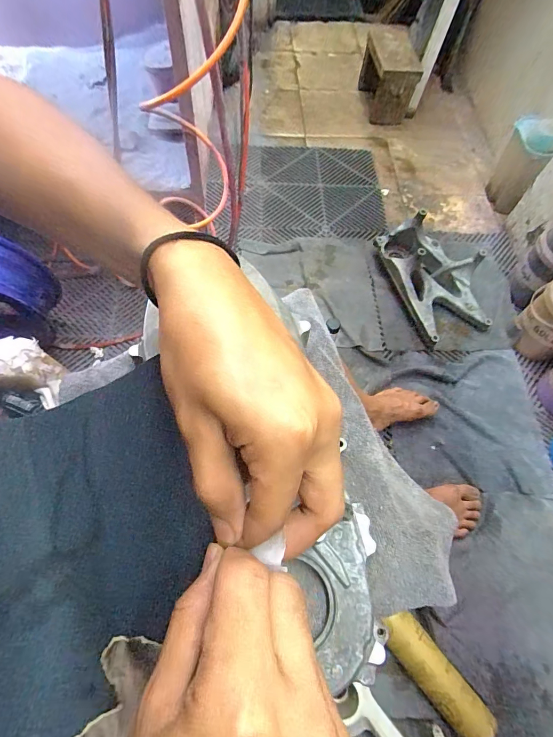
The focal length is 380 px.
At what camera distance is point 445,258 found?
109.7 centimetres

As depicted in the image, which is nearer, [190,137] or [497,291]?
[190,137]

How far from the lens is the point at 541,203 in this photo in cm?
111.9

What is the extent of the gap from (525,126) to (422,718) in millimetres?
1472

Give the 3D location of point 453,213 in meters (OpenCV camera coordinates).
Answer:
(0.577, -0.506, 1.282)

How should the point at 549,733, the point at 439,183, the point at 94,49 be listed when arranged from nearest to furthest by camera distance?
the point at 549,733 < the point at 94,49 < the point at 439,183

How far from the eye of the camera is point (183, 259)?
0.166 meters

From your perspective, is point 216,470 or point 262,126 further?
point 262,126

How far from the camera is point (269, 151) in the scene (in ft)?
4.521

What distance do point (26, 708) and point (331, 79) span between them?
202.7 centimetres

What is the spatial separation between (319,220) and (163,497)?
110.6 cm

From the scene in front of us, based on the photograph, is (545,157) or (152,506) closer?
(152,506)

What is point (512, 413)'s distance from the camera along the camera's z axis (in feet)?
3.070

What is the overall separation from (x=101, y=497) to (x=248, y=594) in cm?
18.0

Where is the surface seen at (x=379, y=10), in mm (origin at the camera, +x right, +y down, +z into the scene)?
(525, -1838, 2040)

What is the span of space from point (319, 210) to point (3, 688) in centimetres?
127.7

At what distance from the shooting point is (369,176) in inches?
51.89

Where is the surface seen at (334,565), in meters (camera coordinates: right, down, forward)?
(0.049, 0.168, 0.317)

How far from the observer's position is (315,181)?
1.307m

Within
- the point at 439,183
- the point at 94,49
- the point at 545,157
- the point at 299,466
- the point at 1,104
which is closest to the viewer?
the point at 299,466

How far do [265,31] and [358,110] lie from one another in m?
0.670

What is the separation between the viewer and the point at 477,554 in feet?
2.527

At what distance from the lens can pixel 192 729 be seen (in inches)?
4.24
